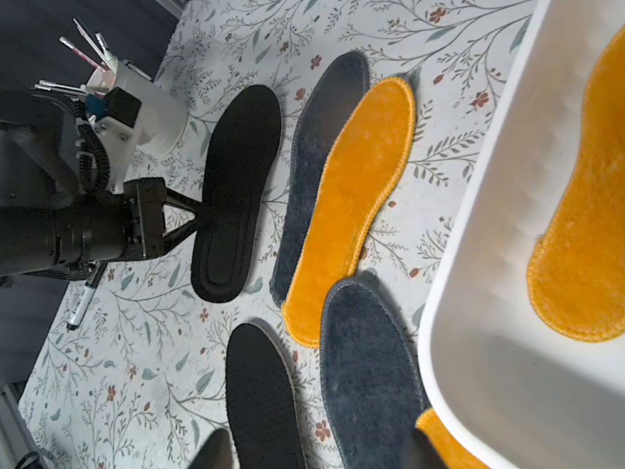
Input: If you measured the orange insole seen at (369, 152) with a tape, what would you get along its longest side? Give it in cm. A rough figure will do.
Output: around 23 cm
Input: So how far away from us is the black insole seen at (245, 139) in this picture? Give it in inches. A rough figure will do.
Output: It's about 20 in away.
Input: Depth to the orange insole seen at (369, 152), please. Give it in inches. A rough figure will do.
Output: I'd say 15 in.
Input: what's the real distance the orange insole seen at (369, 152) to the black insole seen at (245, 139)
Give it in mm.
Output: Estimated: 186 mm.
